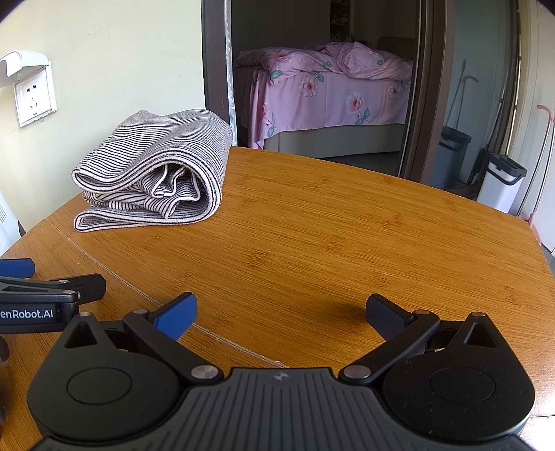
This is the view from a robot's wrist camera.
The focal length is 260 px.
[request] Which one is less deep in the scene, the spot at pixel [80, 149] or the spot at pixel [96, 234]?
[a] the spot at pixel [96, 234]
[b] the spot at pixel [80, 149]
[reply] a
[request] What is the distance between the camera and the spot at pixel [200, 246]?
[a] 4.0 inches
[b] 11.8 inches
[c] 8.2 inches
[d] 5.8 inches
[reply] c
[request] Which is the closer of the two, the spot at pixel [179, 69] or the spot at pixel [357, 278]?
[a] the spot at pixel [179, 69]
[b] the spot at pixel [357, 278]
[reply] b
[request] What's the camera depth reading for the spot at pixel [297, 100]?
[a] 124.3 inches
[b] 75.7 inches
[c] 28.1 inches
[d] 46.1 inches
[reply] d
[request] Let me know whether the spot at pixel [243, 338] is farther from the camera than 2 inches.
[a] Yes
[b] No
[reply] a
